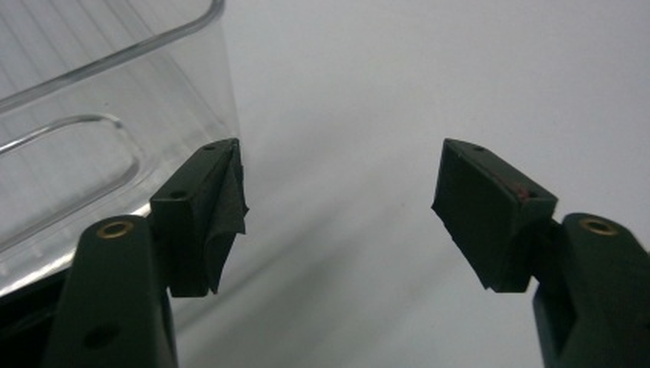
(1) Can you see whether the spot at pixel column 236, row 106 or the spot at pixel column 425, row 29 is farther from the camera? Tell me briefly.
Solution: It's the spot at pixel column 425, row 29.
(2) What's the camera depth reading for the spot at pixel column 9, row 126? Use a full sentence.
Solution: The camera is 0.139 m from the spot at pixel column 9, row 126.
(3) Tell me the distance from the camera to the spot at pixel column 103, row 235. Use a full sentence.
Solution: The camera is 0.070 m from the spot at pixel column 103, row 235.
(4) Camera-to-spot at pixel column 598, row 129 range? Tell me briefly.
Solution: Approximately 0.182 m.
